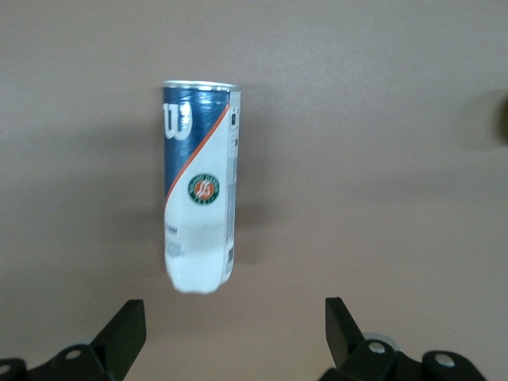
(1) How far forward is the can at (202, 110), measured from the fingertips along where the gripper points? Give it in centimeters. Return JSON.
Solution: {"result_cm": 12.4}
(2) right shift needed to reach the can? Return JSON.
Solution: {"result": false}
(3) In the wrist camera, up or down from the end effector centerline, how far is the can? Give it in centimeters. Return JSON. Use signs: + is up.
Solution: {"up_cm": 11.8}
